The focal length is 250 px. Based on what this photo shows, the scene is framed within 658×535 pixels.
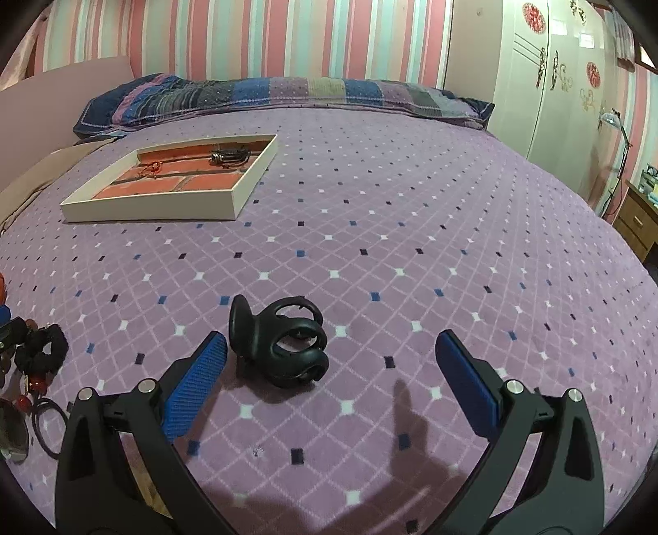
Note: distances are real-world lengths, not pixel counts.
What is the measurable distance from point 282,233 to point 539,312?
0.846 ft

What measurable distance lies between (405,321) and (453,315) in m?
0.041

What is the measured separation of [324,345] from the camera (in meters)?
0.119

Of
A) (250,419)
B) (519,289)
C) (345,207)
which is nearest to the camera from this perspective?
(250,419)

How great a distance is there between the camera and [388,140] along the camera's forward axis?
55.2cm

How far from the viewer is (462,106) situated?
41.66 inches

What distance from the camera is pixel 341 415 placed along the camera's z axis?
115 millimetres

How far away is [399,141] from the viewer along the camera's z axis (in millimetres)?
559

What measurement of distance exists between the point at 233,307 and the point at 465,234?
25.7 cm

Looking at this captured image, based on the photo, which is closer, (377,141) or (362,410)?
(362,410)

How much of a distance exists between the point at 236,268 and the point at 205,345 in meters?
0.106

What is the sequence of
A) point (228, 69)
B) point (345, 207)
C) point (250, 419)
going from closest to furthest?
point (250, 419), point (345, 207), point (228, 69)

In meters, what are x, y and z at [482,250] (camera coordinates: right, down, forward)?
(0.167, -0.013, 0.240)

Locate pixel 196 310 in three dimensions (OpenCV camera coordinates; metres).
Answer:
(-0.092, 0.034, 0.160)

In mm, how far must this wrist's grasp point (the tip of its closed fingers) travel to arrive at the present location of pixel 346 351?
26

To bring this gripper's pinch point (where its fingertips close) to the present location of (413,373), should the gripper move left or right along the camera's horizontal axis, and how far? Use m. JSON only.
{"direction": "right", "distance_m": 0.049}

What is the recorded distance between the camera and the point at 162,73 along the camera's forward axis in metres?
1.079

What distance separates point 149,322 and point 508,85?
1674 mm

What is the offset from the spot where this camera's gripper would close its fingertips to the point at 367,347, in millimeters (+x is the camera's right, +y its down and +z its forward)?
(23, 16, 19)

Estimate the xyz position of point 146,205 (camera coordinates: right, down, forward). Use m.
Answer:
(-0.208, -0.065, 0.232)

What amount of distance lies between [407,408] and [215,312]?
0.446 ft

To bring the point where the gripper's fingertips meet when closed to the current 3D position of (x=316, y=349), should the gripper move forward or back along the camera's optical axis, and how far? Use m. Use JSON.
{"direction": "back", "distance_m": 0.018}

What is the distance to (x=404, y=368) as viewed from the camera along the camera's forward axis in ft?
0.452

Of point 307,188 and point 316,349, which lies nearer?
point 316,349

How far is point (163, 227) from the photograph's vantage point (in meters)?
0.235

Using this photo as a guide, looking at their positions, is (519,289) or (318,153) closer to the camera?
(519,289)

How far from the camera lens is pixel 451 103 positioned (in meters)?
1.067
